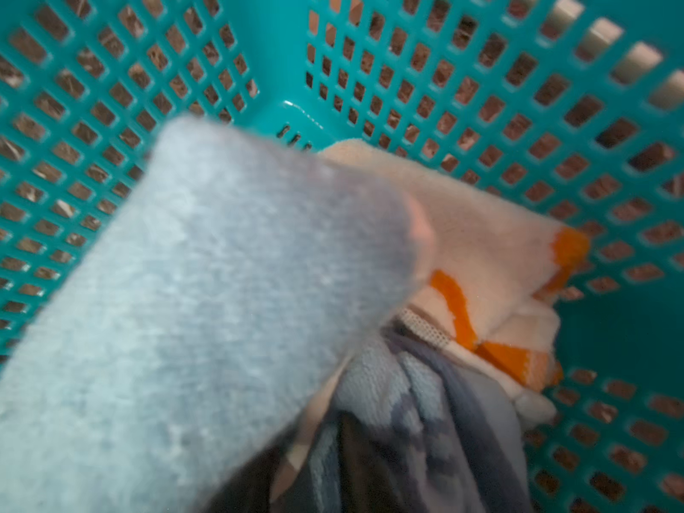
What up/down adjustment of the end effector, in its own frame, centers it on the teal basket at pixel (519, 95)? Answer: Up: 3.6 inches.
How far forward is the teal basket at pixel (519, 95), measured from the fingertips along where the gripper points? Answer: 1.5 inches.
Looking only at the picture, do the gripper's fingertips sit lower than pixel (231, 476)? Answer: No.
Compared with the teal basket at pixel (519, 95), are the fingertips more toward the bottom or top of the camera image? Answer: Bottom.
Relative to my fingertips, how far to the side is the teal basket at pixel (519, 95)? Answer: Right: 2.5 inches.
